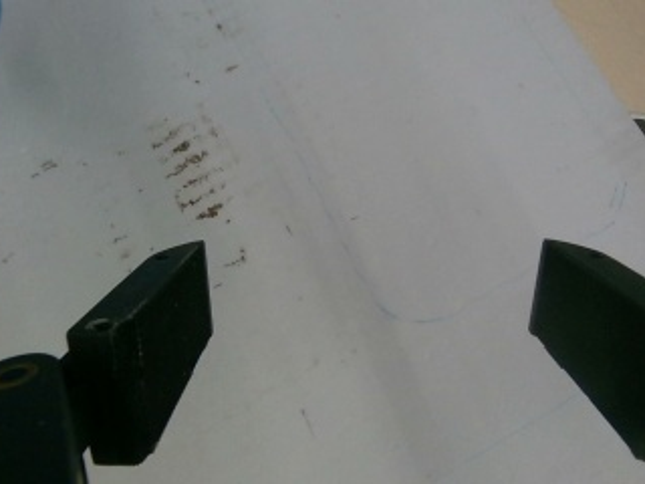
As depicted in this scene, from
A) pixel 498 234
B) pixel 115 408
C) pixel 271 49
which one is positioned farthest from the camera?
pixel 271 49

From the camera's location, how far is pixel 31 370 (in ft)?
0.216

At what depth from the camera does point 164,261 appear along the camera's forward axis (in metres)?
0.091

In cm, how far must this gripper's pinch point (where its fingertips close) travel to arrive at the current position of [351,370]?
14.6

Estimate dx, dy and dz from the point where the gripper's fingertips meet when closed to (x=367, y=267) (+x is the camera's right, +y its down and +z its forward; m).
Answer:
(0.015, 0.008, 0.142)

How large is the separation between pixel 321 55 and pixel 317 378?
0.199 m

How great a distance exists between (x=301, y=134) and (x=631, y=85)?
0.239 m

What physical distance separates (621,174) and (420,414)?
193mm

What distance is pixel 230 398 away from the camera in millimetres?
239

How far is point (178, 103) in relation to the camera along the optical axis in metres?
0.274

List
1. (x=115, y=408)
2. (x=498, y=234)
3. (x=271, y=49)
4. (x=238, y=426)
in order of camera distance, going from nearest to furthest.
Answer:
(x=115, y=408) → (x=238, y=426) → (x=498, y=234) → (x=271, y=49)

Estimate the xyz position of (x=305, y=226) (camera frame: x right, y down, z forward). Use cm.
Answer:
(-1.0, -0.9, 25.8)

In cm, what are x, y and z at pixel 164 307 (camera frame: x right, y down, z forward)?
(-2.8, 1.2, 7.9)

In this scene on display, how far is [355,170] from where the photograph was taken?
26.6 centimetres

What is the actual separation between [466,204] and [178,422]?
0.205 m

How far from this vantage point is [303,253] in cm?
25.5

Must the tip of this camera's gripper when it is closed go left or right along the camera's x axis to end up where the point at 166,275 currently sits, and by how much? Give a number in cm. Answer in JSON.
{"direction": "left", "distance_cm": 4.0}

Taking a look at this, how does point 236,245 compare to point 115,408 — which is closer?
point 115,408

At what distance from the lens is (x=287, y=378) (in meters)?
0.242

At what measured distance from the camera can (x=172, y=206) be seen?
0.855ft

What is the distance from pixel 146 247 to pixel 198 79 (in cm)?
11.0

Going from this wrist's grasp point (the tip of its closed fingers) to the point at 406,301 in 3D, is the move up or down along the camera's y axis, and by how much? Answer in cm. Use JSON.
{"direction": "down", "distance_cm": 2.8}

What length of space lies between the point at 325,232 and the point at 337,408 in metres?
0.098

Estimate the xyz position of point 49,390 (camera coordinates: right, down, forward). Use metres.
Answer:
(-0.038, 0.021, 0.061)

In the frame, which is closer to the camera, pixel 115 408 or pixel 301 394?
pixel 115 408

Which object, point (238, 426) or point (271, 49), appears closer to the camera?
point (238, 426)

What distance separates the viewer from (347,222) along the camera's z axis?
25.9cm
